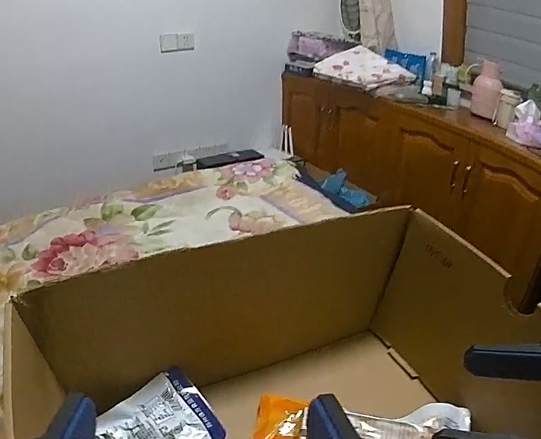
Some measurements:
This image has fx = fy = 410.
<question>How do the point at (491, 132) and the silver packet at (167, 427) compare, which is closer to the camera?</question>
<answer>the silver packet at (167, 427)</answer>
<question>So how far away from us is the point at (388, 162) in this picture? (in m)</question>
<answer>1.71 meters</answer>
<question>Is the flowered bed at (72, 252) more remote from the camera than the orange-and-white packet at (277, 427)? Return a boolean.</question>
<answer>true</answer>
